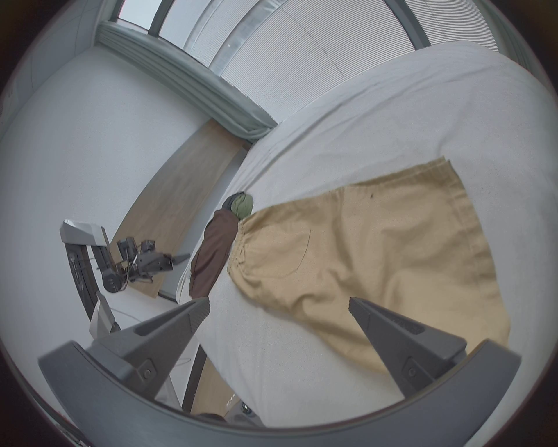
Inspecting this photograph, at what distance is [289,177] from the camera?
18.64 inches

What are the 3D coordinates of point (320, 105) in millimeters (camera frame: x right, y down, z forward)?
(237, -662, 698)

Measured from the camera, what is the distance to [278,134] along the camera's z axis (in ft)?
3.068

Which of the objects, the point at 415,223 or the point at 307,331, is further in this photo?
the point at 307,331

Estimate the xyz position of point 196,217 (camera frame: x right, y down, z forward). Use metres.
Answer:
(-0.566, -0.046, 0.961)

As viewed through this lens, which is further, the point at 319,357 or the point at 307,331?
the point at 307,331

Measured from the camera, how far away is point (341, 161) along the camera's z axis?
325 millimetres

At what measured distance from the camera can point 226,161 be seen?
1170 mm

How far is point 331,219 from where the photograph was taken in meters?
0.262

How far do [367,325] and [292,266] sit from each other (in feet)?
0.623

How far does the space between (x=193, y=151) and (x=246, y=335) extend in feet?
4.023

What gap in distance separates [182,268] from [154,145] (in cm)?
90.6

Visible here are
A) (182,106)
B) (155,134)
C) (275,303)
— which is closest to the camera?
(275,303)

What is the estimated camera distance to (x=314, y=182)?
1.180ft

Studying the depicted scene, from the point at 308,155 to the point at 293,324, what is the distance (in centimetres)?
46.0

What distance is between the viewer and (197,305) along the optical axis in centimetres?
8.0

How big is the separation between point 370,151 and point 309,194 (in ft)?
0.555

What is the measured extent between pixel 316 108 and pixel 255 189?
2.005ft

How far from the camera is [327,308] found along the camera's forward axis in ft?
0.561

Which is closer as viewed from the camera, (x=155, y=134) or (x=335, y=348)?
(x=335, y=348)

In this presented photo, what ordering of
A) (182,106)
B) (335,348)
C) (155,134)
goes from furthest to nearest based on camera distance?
1. (182,106)
2. (155,134)
3. (335,348)

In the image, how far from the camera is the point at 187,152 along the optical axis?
38.14 inches

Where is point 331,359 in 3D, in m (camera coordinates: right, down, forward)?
(0.067, 0.172, 0.145)
